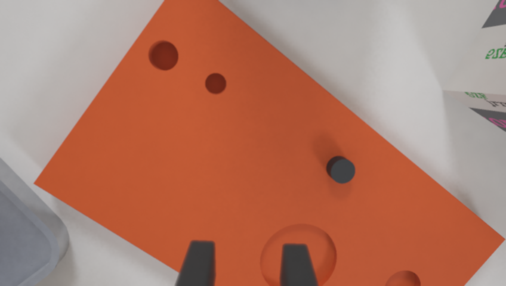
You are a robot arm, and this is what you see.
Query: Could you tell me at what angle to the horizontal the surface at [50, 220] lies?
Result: 90°
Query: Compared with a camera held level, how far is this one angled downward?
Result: 77°
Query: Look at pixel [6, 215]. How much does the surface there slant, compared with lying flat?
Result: 0°
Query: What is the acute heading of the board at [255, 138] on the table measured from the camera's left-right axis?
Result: 38°
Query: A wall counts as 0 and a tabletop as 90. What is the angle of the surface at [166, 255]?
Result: 90°
